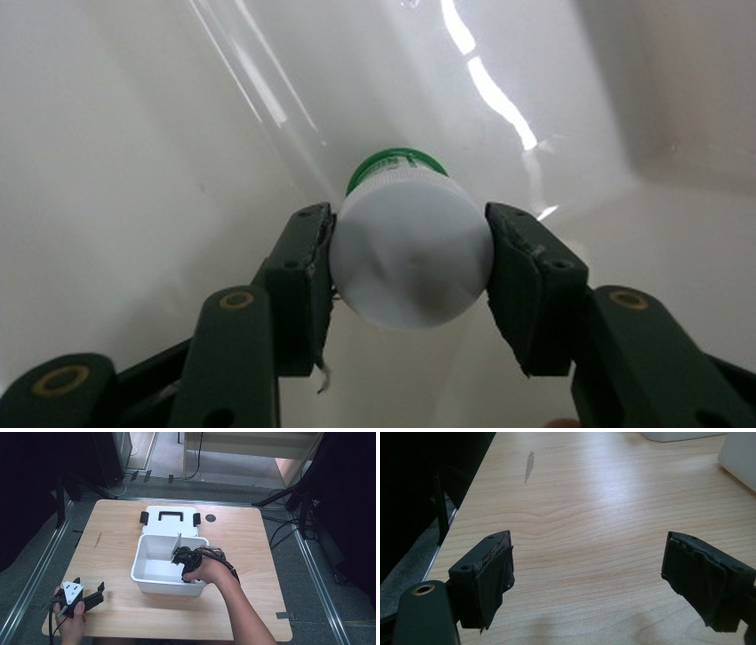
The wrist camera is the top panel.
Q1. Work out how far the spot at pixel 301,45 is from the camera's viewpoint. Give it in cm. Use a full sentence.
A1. The spot at pixel 301,45 sits 15.2 cm from the camera.

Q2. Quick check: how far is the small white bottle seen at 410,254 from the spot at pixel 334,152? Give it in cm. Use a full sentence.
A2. The 3D distance between the small white bottle seen at 410,254 and the spot at pixel 334,152 comes to 8.6 cm.

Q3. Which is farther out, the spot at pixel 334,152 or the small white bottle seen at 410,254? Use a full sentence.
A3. Between the spot at pixel 334,152 and the small white bottle seen at 410,254, the object deeper in the scene is the spot at pixel 334,152.

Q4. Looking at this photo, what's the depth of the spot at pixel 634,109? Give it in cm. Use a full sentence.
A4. The depth of the spot at pixel 634,109 is 15.6 cm.

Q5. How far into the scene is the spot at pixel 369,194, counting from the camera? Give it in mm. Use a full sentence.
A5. The distance from the camera to the spot at pixel 369,194 is 88 mm.

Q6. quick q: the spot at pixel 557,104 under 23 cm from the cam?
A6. Yes

